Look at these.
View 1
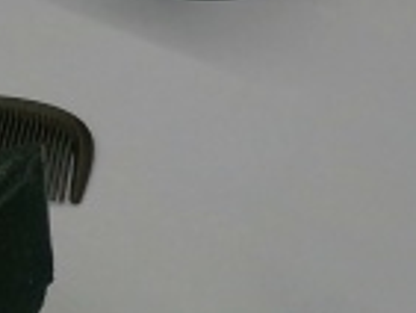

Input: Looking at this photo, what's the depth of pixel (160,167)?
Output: roughly 24.4 centimeters
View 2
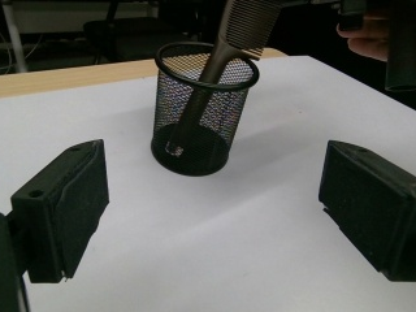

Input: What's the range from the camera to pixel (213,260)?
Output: roughly 21.2 centimeters
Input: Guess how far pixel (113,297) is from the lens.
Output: roughly 17.7 centimeters
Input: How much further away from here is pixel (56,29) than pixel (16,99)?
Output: roughly 111.2 centimeters
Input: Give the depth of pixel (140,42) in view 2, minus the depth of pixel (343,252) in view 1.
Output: 85.4 centimeters
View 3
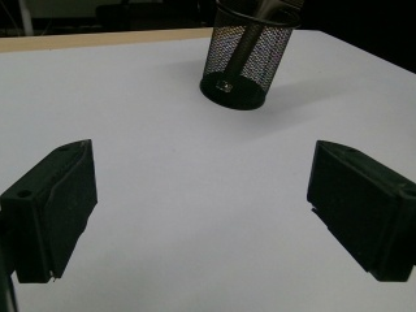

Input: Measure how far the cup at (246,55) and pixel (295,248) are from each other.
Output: roughly 18.9 centimeters
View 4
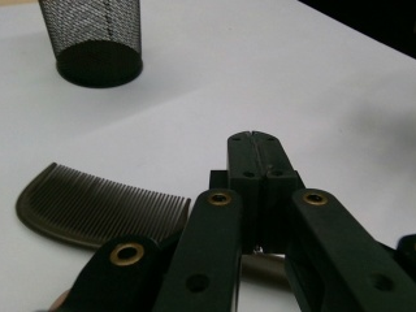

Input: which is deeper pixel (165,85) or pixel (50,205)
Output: pixel (165,85)
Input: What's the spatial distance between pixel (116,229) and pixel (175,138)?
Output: roughly 9.4 centimeters
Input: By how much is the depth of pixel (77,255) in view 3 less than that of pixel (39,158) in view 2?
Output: 9.2 centimeters
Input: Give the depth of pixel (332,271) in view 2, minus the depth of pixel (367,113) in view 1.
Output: -4.4 centimeters
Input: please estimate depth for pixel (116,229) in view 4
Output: roughly 18.1 centimeters
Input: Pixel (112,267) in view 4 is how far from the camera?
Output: roughly 5.8 centimeters
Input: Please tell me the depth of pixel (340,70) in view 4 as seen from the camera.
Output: roughly 37.1 centimeters
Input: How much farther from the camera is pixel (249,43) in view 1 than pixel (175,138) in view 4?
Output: 6.1 centimeters
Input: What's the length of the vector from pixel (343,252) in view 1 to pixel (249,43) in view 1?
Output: roughly 12.9 centimeters
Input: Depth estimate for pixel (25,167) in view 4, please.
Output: roughly 21.0 centimeters
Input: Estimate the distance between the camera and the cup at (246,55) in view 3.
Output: roughly 28.8 centimeters
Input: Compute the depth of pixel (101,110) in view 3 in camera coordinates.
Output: roughly 27.1 centimeters
